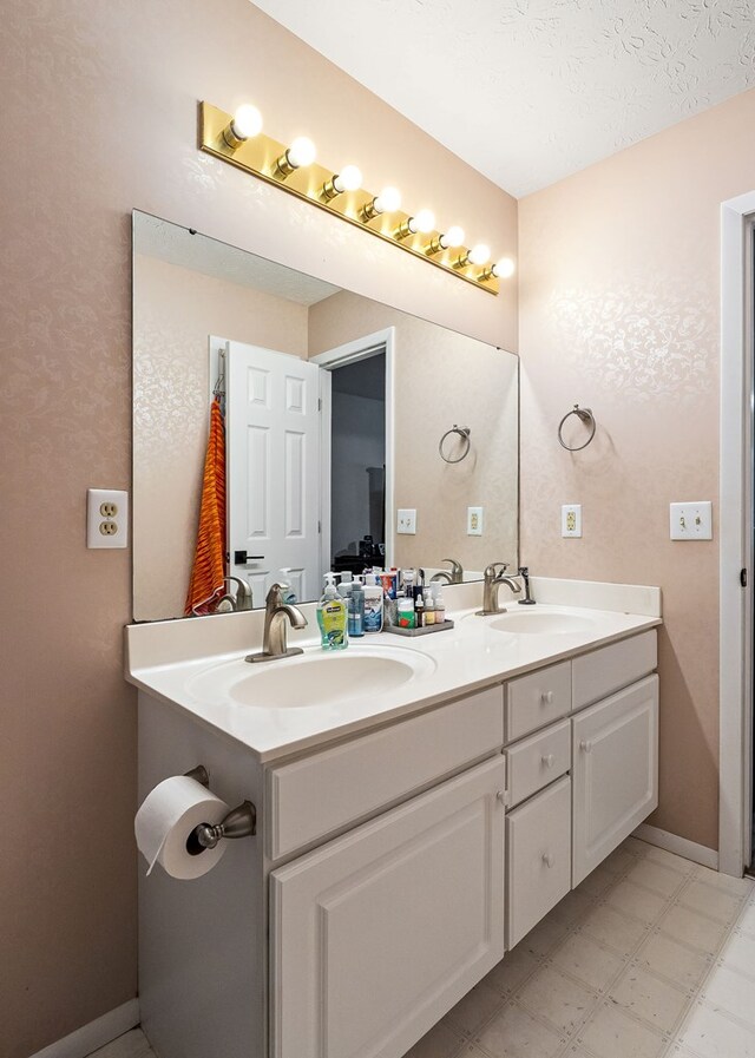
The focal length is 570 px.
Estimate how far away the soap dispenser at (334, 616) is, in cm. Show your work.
Endpoints: (331, 573), (332, 650)
Real size ≈ 18.6 cm
Size in the image = √((332 − 331)² + (650 − 573)²) = 77 px
Distance = focal length × real size / size in the image = 570 × 18.6 / 77 = 137.7 cm
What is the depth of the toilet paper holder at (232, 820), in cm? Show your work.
Endpoints: (198, 765), (197, 855)
Real size ≈ 13.0 cm
Size in the image = √((198 − 197)² + (855 − 765)²) = 90 px
Distance = focal length × real size / size in the image = 570 × 13.0 / 90 = 82.3 cm
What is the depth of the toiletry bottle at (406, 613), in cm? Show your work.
Endpoints: (405, 597), (406, 629)
Real size ≈ 9.0 cm
Size in the image = √((406 − 405)² + (629 − 597)²) = 32 px
Distance = focal length × real size / size in the image = 570 × 9.0 / 32 = 160.3 cm
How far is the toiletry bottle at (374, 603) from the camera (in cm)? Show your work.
Endpoints: (373, 573), (373, 632)
Real size ≈ 16.4 cm
Size in the image = 632 − 573 = 59 px
Distance = focal length × real size / size in the image = 570 × 16.4 / 59 = 158.4 cm
